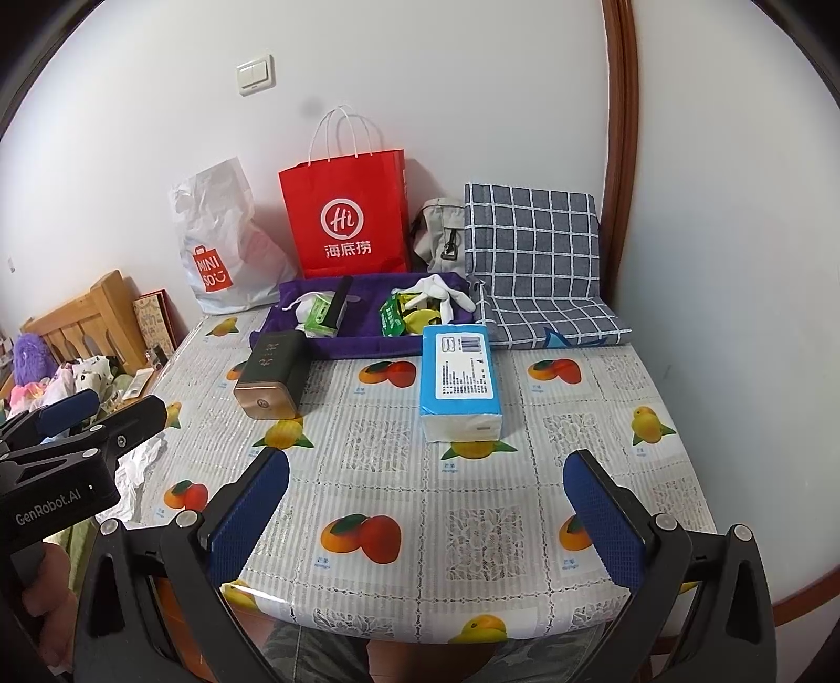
<question>The blue tissue pack at [459, 390] is how far from the camera? Report lengths in cm. Reply in plain English.</question>
<answer>Roughly 35.8 centimeters.</answer>
<question>The red paper bag at [345, 205] is how far from the camera? Report lengths in cm. Reply in plain English.</question>
<answer>Roughly 54.4 centimeters.</answer>
<question>The checked grey bag at [529, 242] is how far from the camera? Report lengths in cm. Reply in plain English.</question>
<answer>Roughly 53.8 centimeters.</answer>
<question>Confirm or deny: the blue tissue pack at [459, 390] is wider than 18 centimeters. Yes or no?</question>
<answer>no</answer>
